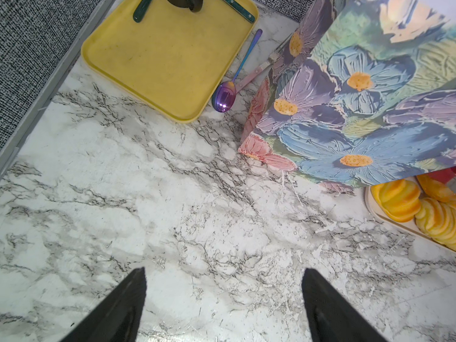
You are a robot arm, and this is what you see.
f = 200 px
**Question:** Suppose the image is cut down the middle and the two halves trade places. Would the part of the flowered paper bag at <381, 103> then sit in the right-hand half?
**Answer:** no

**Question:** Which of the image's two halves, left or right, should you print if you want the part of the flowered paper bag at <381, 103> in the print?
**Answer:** right

